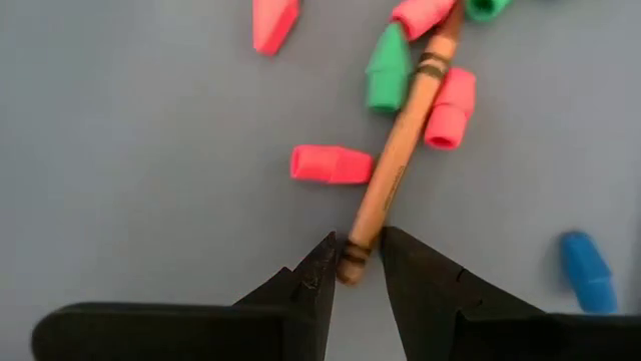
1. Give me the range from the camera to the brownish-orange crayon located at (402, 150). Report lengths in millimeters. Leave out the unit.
100
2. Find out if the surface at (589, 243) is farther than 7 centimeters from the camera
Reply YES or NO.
YES
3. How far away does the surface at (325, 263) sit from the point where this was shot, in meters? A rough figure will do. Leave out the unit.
0.08
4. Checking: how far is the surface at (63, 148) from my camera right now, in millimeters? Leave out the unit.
107
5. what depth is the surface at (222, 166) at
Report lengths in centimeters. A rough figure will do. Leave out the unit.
11
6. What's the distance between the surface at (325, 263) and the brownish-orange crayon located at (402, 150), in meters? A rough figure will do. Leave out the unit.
0.04
